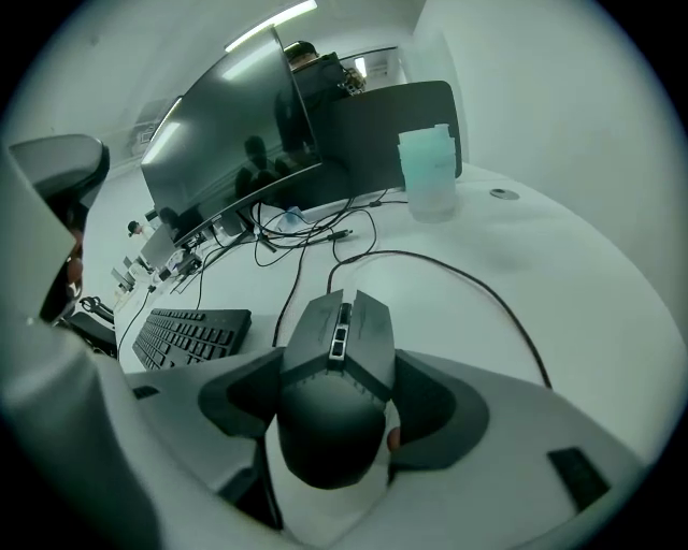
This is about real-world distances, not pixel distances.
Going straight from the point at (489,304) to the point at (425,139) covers 20.4 centimetres.
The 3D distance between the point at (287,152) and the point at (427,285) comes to 32.2 centimetres.
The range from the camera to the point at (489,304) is 11.6 centimetres.
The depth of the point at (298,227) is 39.5 centimetres.
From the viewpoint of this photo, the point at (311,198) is 43.2 centimetres away.
